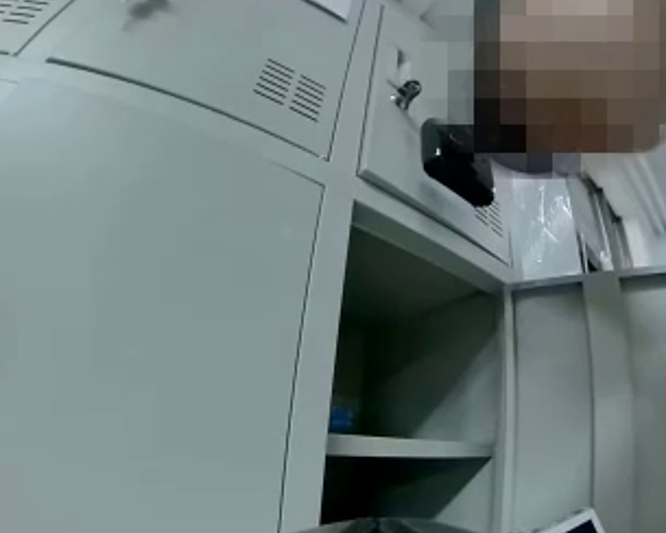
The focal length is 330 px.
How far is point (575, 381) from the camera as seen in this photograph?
30.1cm

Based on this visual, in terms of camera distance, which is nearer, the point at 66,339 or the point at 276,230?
the point at 66,339

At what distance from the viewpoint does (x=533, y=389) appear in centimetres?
33.1

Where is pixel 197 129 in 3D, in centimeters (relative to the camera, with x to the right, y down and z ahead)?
(-10.6, -11.1, 26.0)

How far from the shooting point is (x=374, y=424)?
1.997 feet

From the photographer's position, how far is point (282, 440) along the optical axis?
0.659 ft

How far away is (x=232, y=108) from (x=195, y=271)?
15.5cm

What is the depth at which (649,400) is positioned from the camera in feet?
0.794

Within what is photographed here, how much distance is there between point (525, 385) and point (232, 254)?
353mm

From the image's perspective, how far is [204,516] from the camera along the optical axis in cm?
15.7

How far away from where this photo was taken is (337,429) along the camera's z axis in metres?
0.396

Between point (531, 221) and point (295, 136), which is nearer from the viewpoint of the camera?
point (295, 136)

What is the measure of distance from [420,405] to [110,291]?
499 mm

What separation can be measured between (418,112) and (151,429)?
44.2 centimetres

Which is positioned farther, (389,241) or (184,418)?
(389,241)

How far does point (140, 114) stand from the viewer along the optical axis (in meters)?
0.241

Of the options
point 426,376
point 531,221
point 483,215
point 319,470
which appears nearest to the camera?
point 319,470

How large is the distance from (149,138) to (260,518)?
0.280 meters

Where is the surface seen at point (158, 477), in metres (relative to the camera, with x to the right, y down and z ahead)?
(-0.107, 0.116, 0.156)

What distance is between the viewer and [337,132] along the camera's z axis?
337 millimetres

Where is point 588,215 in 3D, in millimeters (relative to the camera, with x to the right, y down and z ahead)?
(3045, -800, 3452)

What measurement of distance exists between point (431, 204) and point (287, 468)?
30.4 cm

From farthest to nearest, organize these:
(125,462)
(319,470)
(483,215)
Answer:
(483,215)
(319,470)
(125,462)
